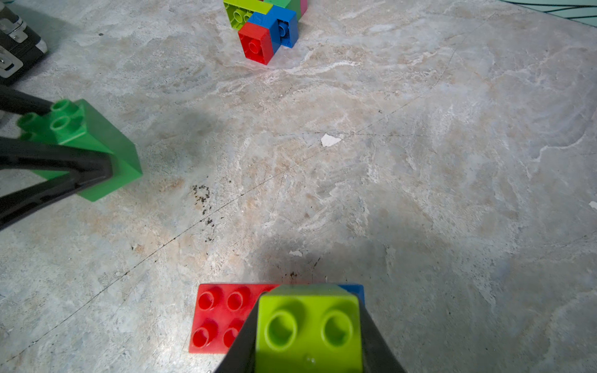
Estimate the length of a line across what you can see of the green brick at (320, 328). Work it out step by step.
Physical size ~ 3.1 cm
Endpoints: (257, 328), (360, 328)
Size in pixels = 360 - 257 = 103 px
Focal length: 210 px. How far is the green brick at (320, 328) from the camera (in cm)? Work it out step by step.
Depth = focal length * physical size / size in pixels = 210 * 3.1 / 103 = 6.3 cm
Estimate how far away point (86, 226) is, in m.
0.199
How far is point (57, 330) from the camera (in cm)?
16.9
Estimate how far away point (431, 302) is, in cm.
17.0
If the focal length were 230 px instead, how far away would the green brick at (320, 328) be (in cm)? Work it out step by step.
Depth = focal length * physical size / size in pixels = 230 * 3.1 / 103 = 6.9 cm
